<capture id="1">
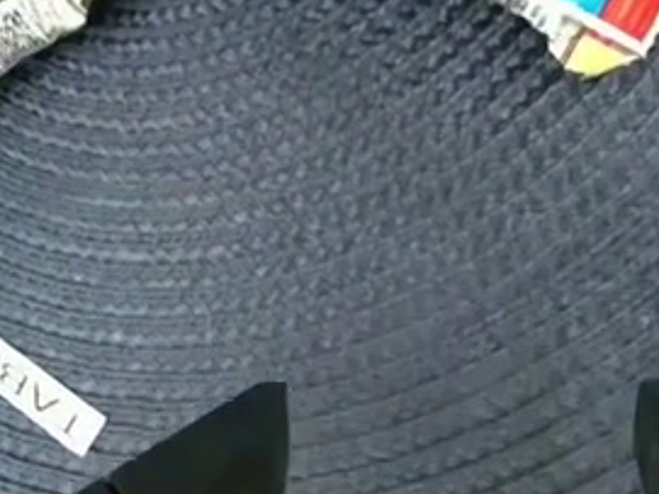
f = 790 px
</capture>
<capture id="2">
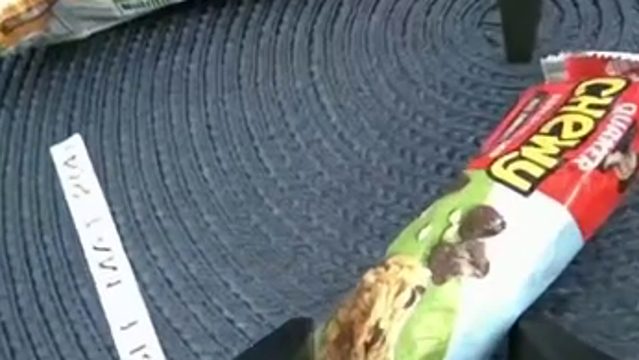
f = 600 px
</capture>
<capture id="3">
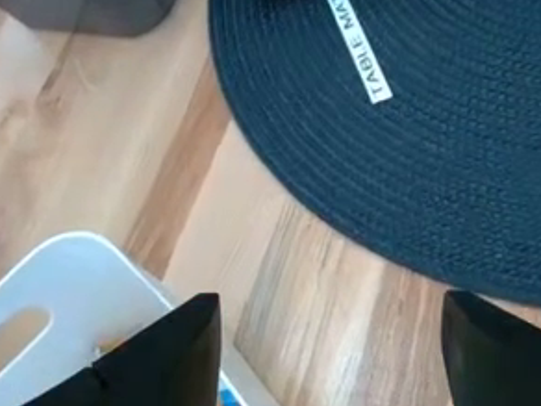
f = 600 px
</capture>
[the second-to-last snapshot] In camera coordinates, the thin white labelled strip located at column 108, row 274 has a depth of 151 mm.
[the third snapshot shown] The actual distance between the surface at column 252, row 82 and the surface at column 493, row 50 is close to 113 mm.
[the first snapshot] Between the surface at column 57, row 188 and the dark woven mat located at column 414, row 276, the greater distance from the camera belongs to the surface at column 57, row 188.
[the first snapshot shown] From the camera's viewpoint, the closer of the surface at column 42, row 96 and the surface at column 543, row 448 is the surface at column 543, row 448.
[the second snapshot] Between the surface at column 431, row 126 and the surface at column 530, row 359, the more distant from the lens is the surface at column 431, row 126.
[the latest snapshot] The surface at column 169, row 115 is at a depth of 311 mm.
